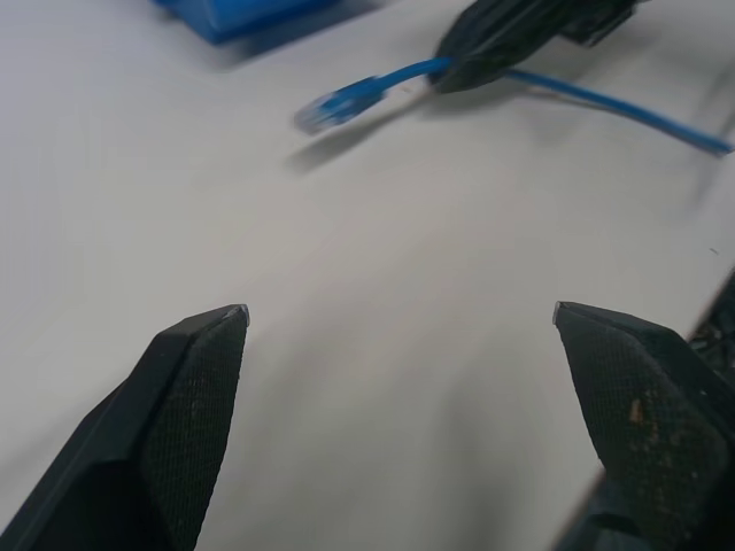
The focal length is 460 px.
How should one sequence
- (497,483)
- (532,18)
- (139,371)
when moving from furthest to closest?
(532,18)
(497,483)
(139,371)

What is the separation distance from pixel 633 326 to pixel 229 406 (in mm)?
76

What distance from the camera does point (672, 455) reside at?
0.063 metres

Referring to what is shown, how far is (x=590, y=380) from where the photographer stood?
3.43 inches

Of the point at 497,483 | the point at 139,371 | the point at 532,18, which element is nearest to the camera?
the point at 139,371

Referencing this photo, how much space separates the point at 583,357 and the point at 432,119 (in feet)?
0.531

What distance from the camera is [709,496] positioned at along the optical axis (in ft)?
0.190

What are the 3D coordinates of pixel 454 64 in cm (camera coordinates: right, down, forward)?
(4.0, -9.9, 20.9)

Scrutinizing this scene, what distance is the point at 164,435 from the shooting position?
0.063 metres

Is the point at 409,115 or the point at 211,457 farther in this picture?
the point at 409,115

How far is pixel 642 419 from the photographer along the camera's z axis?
7.0 cm

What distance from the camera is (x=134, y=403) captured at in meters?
0.062

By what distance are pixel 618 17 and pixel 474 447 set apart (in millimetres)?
243

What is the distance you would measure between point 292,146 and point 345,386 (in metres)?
0.116

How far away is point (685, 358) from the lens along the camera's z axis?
68 millimetres

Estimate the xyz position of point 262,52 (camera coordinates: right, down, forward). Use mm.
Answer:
(-57, -123, 244)

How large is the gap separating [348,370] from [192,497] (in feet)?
0.234

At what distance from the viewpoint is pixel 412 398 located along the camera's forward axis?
13.7 cm

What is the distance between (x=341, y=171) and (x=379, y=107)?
0.163 ft

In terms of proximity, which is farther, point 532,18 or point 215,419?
point 532,18

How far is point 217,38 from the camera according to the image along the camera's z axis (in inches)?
8.98

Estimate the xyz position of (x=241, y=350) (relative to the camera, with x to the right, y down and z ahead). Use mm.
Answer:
(-28, 16, 101)

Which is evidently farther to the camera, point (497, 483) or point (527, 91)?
point (527, 91)
